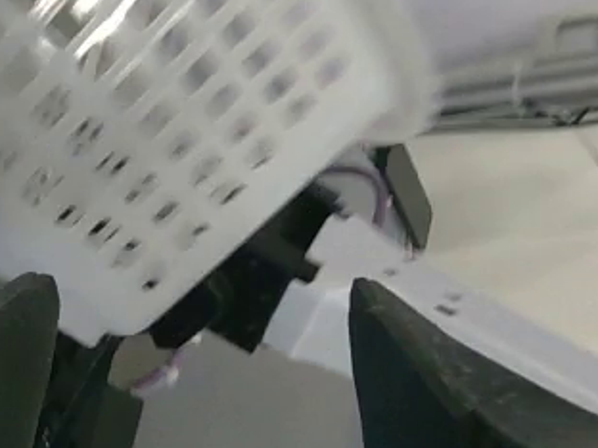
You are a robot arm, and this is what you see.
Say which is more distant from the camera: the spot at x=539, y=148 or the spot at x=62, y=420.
the spot at x=539, y=148

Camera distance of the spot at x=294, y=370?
651 millimeters

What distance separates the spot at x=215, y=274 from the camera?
332 millimeters

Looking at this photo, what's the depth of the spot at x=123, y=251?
168 millimeters

